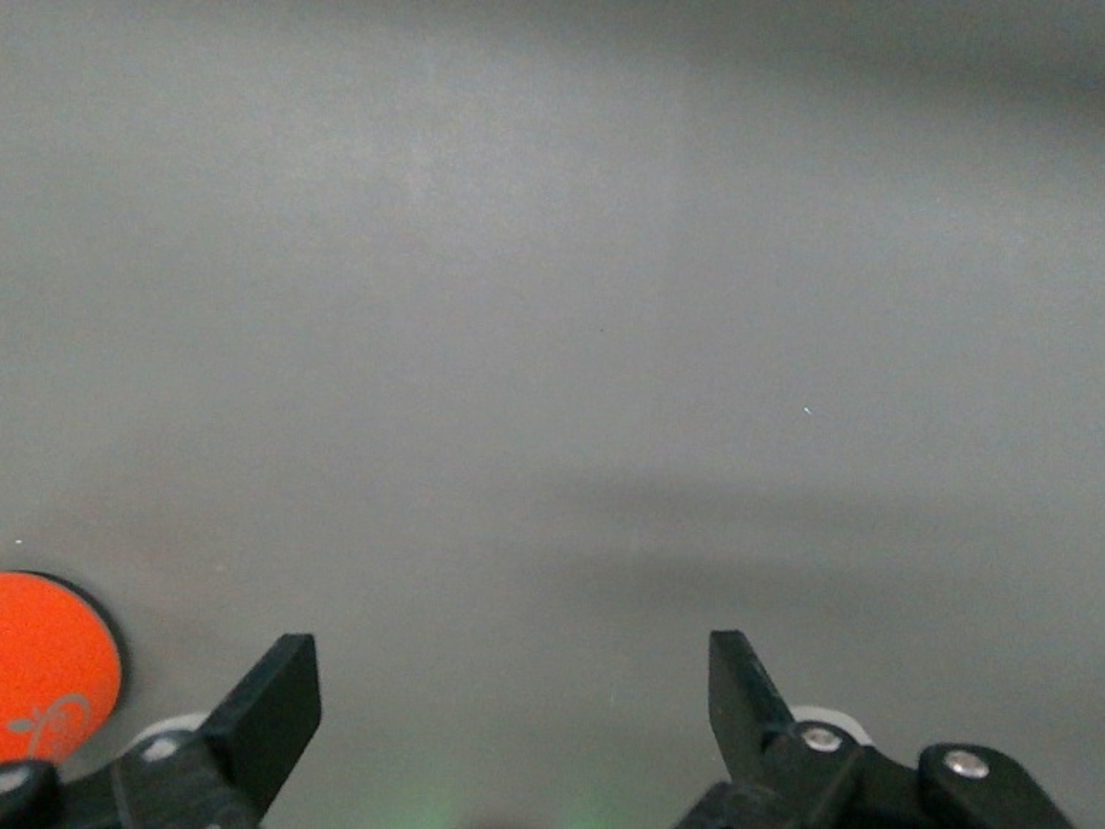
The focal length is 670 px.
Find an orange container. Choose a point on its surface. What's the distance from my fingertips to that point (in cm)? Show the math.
Where the fingertips would meet: at (515, 675), depth ≈ 16.4 cm
Orange container: at (52, 664), depth ≈ 55.4 cm
Ahead = object depth - fingertip depth = 55.4 - 16.4 = 39.0 cm
Right of the fingertips ≈ -41.1 cm
Down from the fingertips ≈ 14.0 cm
Straight-line distance = √(ahead² + right² + down²) = √(39.0² + (-41.1)² + 14.0²) = 58.4 cm
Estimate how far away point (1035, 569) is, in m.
0.612
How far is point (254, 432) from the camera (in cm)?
59.7
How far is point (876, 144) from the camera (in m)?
0.547
